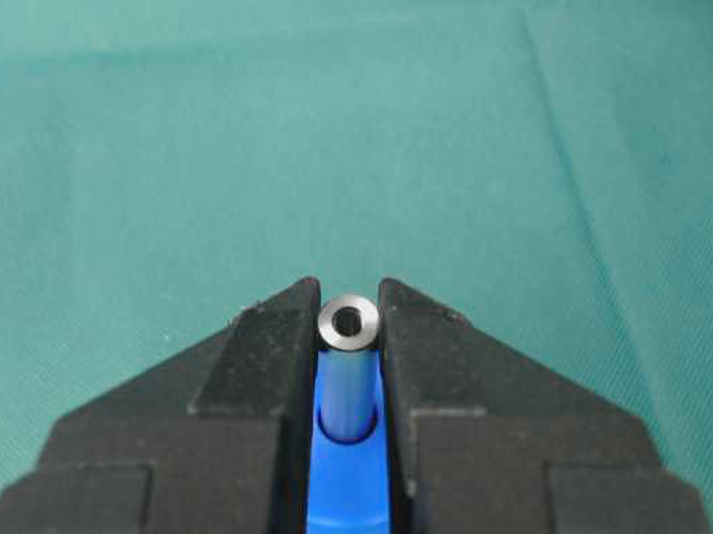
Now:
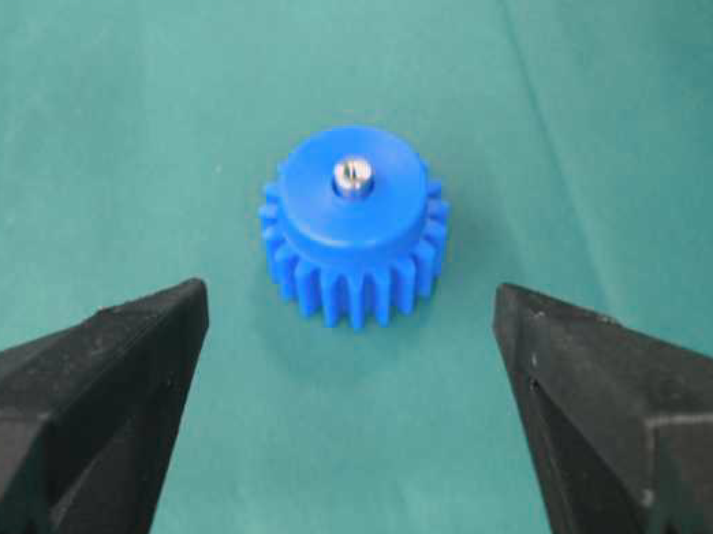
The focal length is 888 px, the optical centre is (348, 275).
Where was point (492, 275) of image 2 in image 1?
hidden
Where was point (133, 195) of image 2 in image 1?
[48, 376]
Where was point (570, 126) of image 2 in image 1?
[638, 274]
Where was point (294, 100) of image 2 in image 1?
[269, 233]
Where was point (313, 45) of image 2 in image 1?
[295, 154]
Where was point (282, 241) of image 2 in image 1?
hidden
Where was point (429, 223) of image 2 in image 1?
hidden
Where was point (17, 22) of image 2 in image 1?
out of view
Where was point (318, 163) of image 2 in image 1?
hidden
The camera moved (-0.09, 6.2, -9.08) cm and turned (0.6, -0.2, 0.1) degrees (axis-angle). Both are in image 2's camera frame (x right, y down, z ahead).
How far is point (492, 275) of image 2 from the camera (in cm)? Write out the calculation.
Same point in image 1: hidden, so can't triangulate
Depth by eye ≈ 32.3 cm
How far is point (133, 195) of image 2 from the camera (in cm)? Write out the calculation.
Same point in image 1: (48, 376)
Lens distortion: small
Without the rotation = (48, 376) rotated by (-0.6, 0.2, -0.1) degrees = (51, 386)
Shift in y = 386 - 195 = 191 px
Pixels from centre = 386 - 275 = 111 px
Depth = (focal length × move down - pixels from centre × move ahead) / shift = (888 × 6.2 - 111 × (-9.08)) / 191 = (5505.6 - (-1007.88)) / 191 = 6513.48 / 191 = 34.1 cm
